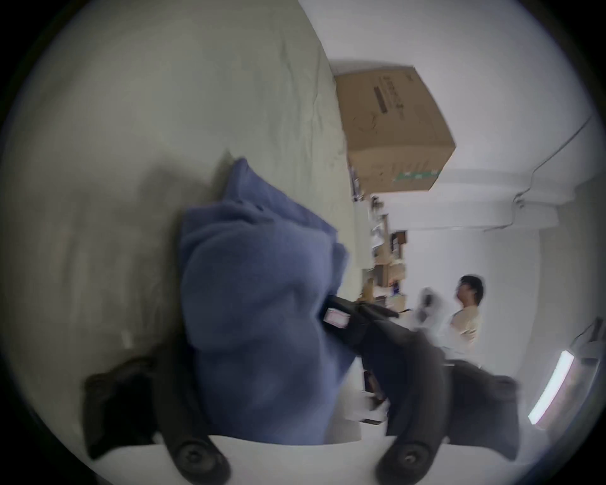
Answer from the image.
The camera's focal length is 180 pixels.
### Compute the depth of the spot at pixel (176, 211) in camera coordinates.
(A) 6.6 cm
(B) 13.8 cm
A

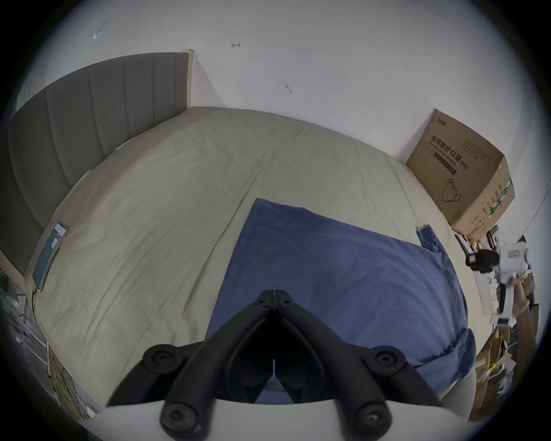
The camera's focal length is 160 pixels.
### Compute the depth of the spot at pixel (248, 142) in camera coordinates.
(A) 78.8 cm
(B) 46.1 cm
B

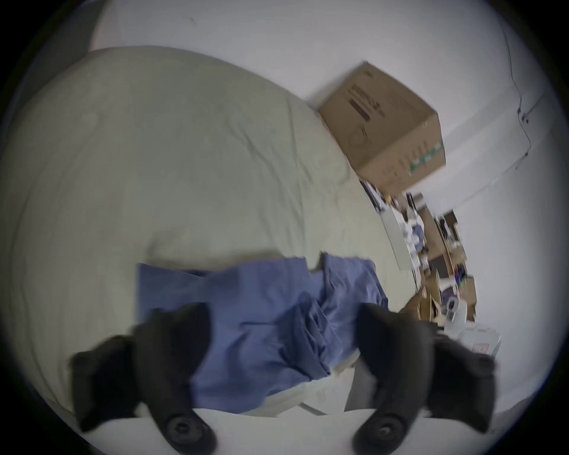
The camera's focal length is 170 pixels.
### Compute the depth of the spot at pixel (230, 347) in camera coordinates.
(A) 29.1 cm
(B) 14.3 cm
B

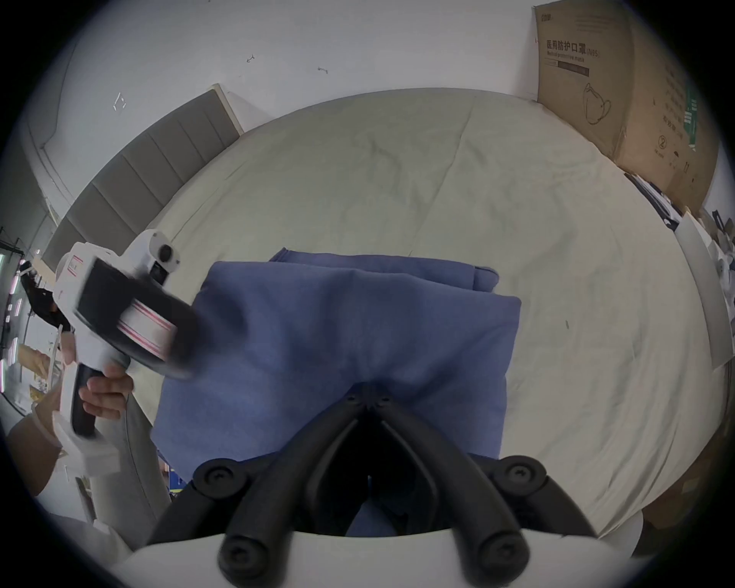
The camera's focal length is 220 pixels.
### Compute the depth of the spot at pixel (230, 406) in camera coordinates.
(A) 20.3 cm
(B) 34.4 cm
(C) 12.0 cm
C

